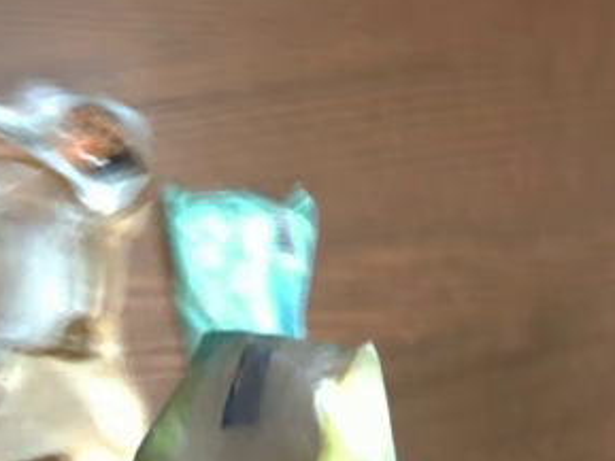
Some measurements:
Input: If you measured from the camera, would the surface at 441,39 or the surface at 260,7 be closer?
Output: surface at 260,7
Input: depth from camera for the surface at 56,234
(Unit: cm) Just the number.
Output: 29.9
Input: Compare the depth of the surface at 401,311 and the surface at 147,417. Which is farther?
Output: surface at 401,311
